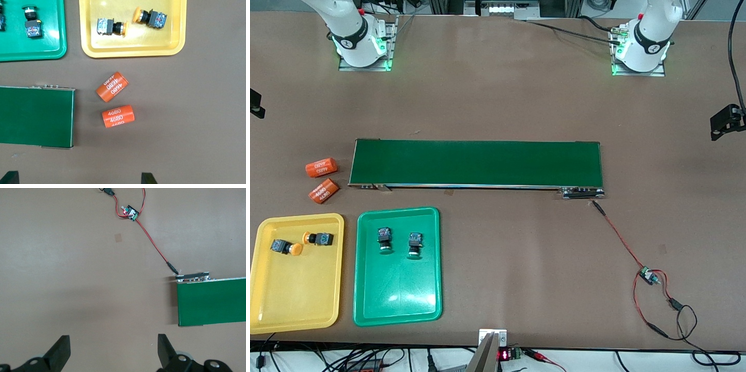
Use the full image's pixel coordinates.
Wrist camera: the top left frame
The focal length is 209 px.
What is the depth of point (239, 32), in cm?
54.3
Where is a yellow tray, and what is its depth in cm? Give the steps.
Pixel: (132, 49)
Edges: (80, 15), (186, 15)
Span in pixels = 186 - 80 = 106 px
Physical span ≈ 26.6 cm
Depth = focal length · physical span / span in pixels = 209 · 26.6 / 106 = 52.4 cm
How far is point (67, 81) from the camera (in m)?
0.578
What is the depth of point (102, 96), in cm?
54.5
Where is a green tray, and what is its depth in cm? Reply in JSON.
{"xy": [14, 49], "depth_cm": 56.3}
